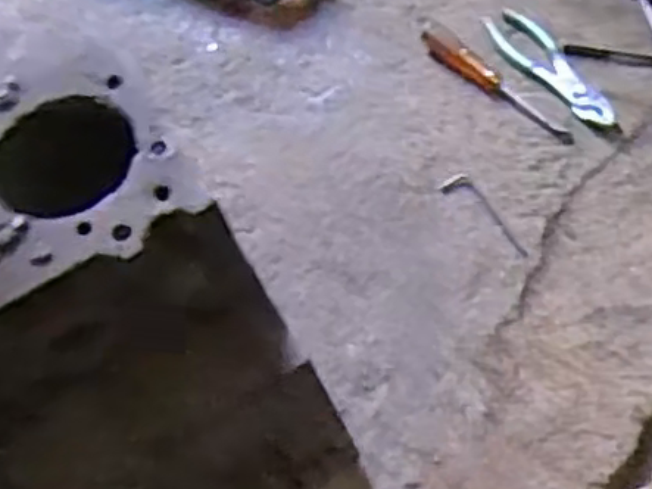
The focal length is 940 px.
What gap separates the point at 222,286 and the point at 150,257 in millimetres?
52

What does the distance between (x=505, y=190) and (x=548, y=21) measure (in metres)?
0.23

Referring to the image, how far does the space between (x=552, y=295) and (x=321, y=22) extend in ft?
1.45

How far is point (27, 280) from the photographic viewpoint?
1.850 feet

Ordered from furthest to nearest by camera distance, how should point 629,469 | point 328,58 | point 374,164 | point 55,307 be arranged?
point 328,58 → point 374,164 → point 629,469 → point 55,307

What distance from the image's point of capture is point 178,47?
3.644ft

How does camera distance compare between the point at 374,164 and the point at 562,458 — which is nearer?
the point at 562,458

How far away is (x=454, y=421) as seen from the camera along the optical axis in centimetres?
80.5

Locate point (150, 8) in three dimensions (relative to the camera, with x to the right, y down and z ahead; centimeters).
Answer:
(-19.8, -27.3, 114.7)

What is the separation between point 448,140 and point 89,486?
0.51 meters

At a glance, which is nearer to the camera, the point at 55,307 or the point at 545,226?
the point at 55,307

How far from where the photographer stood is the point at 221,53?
1.10m

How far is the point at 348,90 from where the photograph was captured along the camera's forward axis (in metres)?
1.03

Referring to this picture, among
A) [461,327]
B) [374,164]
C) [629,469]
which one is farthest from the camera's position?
[374,164]

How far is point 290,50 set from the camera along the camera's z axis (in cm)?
108.4

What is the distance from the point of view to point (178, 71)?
3.565 feet

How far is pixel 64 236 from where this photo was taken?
22.69 inches

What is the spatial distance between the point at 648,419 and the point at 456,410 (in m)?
0.17

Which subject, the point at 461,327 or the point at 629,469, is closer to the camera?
the point at 629,469

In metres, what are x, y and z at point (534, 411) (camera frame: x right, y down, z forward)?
(0.182, 0.146, 0.796)

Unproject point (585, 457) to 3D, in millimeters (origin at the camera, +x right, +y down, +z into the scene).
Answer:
(219, 181, 766)

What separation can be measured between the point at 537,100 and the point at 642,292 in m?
0.25

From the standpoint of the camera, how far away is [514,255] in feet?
2.90
